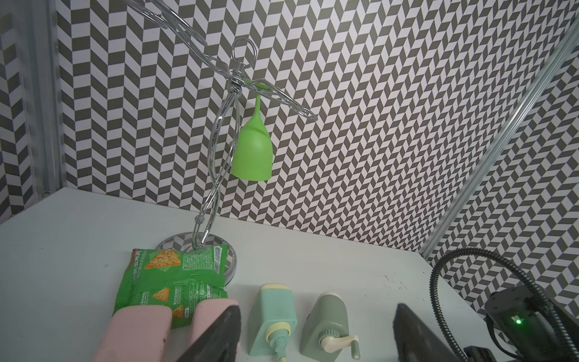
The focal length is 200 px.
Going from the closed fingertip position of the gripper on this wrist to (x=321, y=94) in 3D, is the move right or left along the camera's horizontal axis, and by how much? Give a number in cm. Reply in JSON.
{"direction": "right", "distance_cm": 3.6}

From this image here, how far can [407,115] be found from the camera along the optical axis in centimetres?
58.0

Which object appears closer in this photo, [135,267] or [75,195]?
[135,267]

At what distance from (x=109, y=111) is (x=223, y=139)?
8.40 inches

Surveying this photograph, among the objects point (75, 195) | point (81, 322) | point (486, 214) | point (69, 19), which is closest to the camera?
point (81, 322)

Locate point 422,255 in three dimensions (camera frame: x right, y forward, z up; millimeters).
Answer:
(510, 907, -251)

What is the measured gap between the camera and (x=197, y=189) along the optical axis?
1.719ft

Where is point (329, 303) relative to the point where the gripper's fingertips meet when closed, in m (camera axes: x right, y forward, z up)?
(0.036, 0.237, -0.115)

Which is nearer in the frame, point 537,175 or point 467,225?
point 537,175

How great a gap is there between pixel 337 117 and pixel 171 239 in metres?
0.459

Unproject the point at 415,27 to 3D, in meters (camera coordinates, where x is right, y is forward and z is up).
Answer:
(0.250, 0.473, 0.367)

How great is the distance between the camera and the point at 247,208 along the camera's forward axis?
589 mm

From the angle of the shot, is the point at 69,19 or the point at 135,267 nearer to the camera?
the point at 135,267

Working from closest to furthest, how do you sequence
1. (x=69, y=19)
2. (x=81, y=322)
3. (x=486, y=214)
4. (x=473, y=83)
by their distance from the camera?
(x=81, y=322) < (x=69, y=19) < (x=473, y=83) < (x=486, y=214)

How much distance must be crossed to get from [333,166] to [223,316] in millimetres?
545

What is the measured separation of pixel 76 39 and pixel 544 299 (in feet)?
2.518

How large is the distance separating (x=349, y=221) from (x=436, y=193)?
353 mm

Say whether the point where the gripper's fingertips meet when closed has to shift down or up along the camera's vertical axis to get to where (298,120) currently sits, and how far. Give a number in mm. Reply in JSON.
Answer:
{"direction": "up", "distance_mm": 227}

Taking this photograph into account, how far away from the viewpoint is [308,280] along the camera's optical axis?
486 millimetres

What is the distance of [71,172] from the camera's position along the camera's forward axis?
1.418 ft

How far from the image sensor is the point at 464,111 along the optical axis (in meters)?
0.624

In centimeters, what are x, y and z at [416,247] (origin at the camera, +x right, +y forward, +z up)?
(47.3, 88.6, -21.2)

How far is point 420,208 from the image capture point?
782 mm

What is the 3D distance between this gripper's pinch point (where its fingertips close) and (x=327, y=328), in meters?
0.247

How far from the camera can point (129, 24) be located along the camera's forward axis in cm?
35.3

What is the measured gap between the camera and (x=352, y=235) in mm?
753

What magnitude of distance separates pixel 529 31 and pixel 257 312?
939 mm
